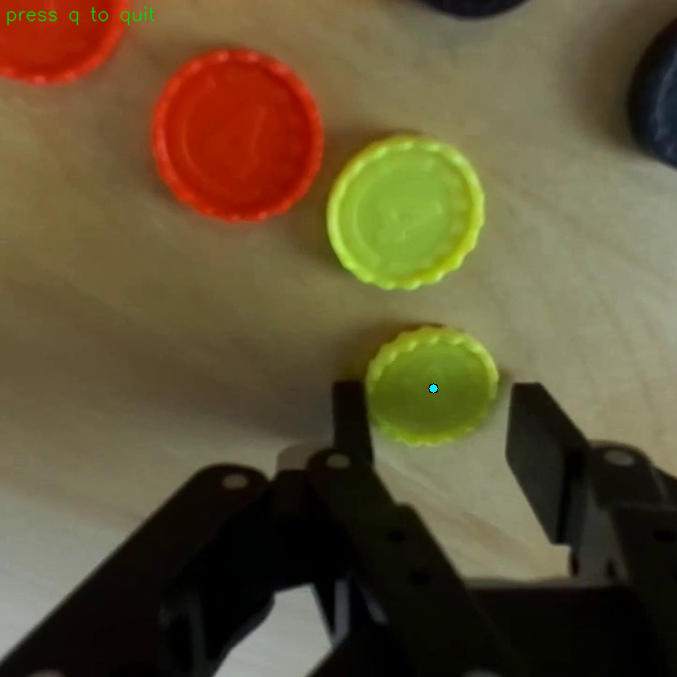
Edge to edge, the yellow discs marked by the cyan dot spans 3.2 centimetres.
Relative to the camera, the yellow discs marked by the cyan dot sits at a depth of 16.5 centimetres.
